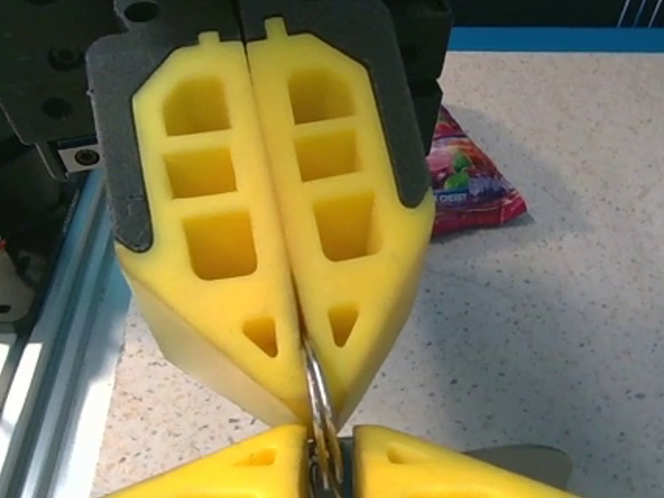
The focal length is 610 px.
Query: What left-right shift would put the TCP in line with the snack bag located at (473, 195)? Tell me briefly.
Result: Best guess: 4.0 in right.
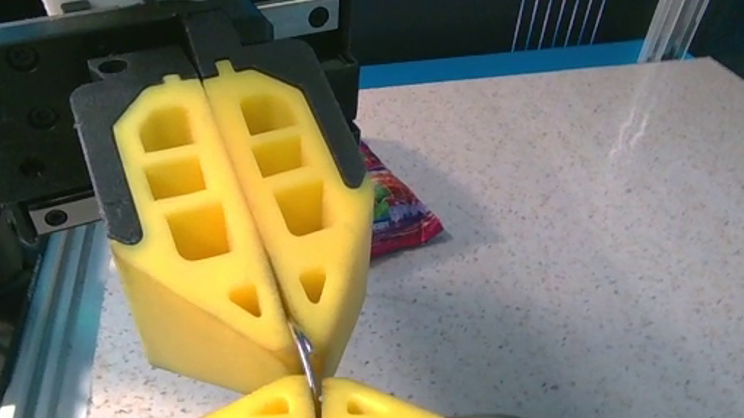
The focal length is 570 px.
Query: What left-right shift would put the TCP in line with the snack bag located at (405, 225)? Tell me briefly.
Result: Best guess: 2.8 in right.
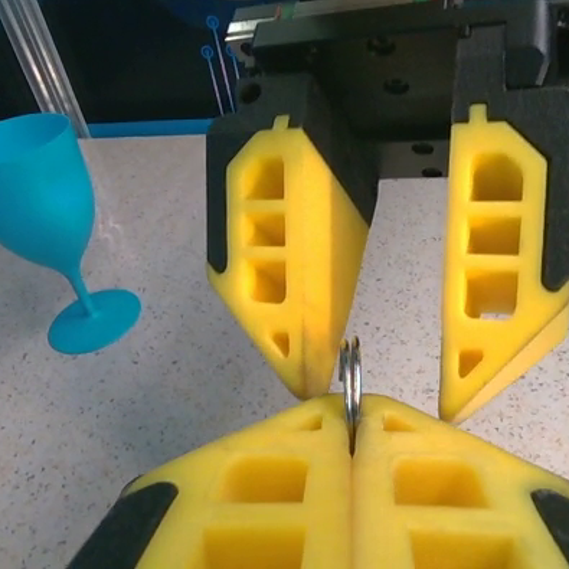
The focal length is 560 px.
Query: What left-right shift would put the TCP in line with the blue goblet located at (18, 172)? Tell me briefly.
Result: Best guess: 8.2 in left.
